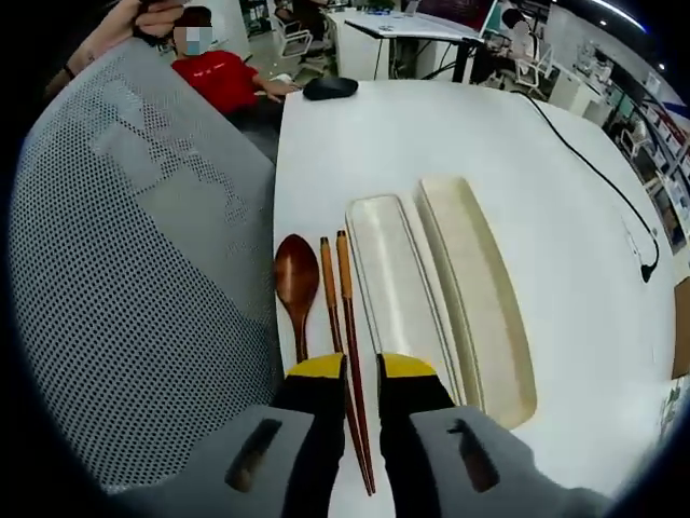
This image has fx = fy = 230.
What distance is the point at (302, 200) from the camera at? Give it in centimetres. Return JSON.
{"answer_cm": 23}

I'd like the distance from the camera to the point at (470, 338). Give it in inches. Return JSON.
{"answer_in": 6}

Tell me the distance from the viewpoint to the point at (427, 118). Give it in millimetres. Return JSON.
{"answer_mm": 298}

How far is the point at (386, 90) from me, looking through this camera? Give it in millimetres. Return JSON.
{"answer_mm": 348}

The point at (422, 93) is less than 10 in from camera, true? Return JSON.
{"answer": false}

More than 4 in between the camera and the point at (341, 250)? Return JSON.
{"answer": true}

